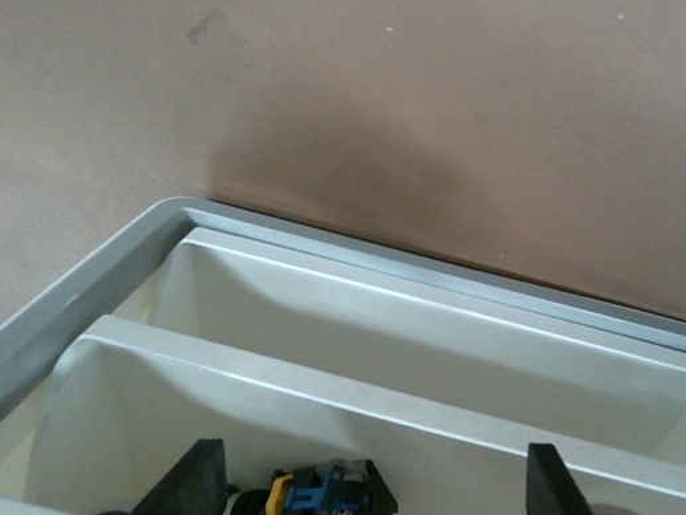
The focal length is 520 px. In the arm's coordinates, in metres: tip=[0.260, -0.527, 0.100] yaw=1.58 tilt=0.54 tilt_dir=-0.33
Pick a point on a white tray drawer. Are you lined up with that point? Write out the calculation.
White tray drawer: pixel (417, 418)
Going straight down, the gripper lands at: (386, 431)
Gap right in the picture: about 0.010 m
Gap up in the picture: about 0.008 m
Picture right, in the arm's axes = (cos(yaw), sin(yaw)) = (cos(1.58), sin(1.58)) = (-0.009, 1.000)
Picture up, in the arm's axes = (-sin(yaw), cos(yaw)) = (-1.000, -0.009)
Move = gap right * picture right + gap up * picture up = 0.010 * (-0.009, 1.000) + 0.008 * (-1.000, -0.009) = (-0.008, 0.010) m
Goal = tip + move = (0.260, -0.527) + (-0.008, 0.010) = (0.252, -0.517) m
Distance to move = sqrt((-0.008)^2 + 0.010^2) = 0.013 m
Lined up (within 0.02 m)? 0.013 < 0.02, so yes
